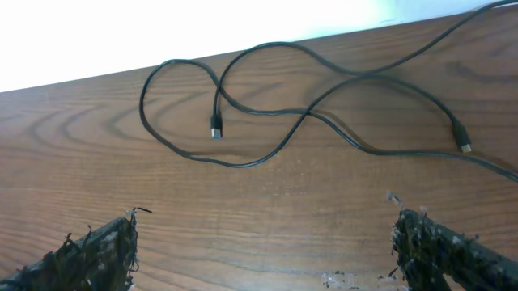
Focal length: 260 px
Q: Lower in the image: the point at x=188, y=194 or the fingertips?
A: The fingertips
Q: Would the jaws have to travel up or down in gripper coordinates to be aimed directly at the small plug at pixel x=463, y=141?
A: Down
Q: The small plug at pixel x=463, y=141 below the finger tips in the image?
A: No
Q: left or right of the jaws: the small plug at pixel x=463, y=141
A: Right
